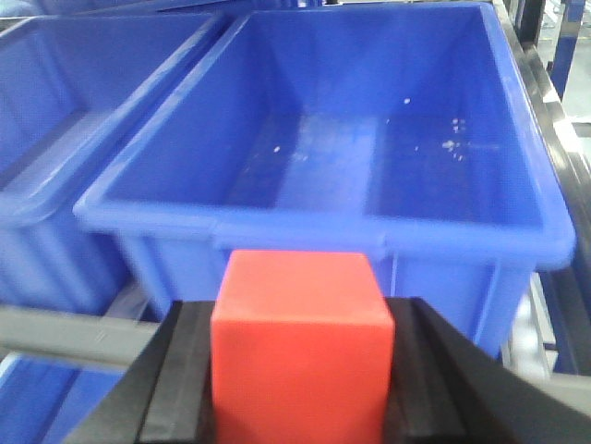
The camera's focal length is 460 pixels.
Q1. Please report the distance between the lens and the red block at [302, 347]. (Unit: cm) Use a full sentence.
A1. The range from the camera to the red block at [302, 347] is 7.6 centimeters.

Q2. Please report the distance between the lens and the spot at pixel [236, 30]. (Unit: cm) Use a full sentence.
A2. The range from the camera to the spot at pixel [236, 30] is 65.2 centimeters.

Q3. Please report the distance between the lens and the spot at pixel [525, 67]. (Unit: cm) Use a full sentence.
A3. The range from the camera to the spot at pixel [525, 67] is 83.0 centimeters.

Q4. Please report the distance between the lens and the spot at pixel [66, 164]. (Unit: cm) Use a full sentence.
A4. The range from the camera to the spot at pixel [66, 164] is 41.7 centimeters.

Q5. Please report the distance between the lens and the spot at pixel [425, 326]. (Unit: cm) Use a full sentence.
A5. The range from the camera to the spot at pixel [425, 326] is 9.1 centimeters.

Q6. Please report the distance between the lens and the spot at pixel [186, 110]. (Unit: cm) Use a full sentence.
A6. The range from the camera to the spot at pixel [186, 110] is 50.1 centimeters.

